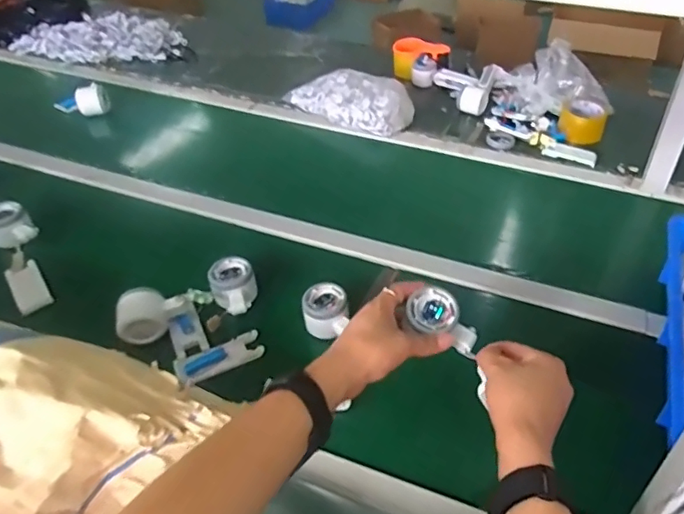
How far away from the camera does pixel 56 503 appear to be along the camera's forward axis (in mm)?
498

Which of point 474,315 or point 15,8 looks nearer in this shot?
point 474,315

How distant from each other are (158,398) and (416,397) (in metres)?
0.286

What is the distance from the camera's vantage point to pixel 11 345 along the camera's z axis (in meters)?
0.539

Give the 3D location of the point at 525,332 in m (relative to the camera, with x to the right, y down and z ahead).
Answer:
(0.316, 0.129, 0.881)

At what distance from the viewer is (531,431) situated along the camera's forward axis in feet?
1.342

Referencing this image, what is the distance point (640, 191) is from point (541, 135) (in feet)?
0.775

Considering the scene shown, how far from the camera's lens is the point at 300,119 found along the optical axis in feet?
4.212

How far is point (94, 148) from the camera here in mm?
1487

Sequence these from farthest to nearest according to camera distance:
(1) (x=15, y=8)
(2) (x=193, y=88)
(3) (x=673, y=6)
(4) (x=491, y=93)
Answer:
(1) (x=15, y=8), (2) (x=193, y=88), (4) (x=491, y=93), (3) (x=673, y=6)

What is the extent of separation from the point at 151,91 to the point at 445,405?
116.5cm

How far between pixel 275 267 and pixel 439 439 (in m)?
0.372

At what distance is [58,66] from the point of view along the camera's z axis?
1.595 m

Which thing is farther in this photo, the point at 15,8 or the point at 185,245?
the point at 15,8

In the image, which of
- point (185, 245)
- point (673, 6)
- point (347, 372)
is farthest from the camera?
point (185, 245)

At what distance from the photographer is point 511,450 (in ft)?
1.347

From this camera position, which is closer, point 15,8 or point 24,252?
point 24,252

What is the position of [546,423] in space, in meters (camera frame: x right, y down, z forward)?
(0.166, 0.135, 0.418)

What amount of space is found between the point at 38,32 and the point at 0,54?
0.498 ft

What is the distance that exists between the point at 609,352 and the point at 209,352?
60.9 centimetres

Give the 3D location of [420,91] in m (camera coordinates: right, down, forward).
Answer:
(0.203, -0.420, 1.322)

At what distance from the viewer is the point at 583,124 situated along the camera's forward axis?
1092 mm

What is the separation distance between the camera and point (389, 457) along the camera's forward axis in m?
0.655
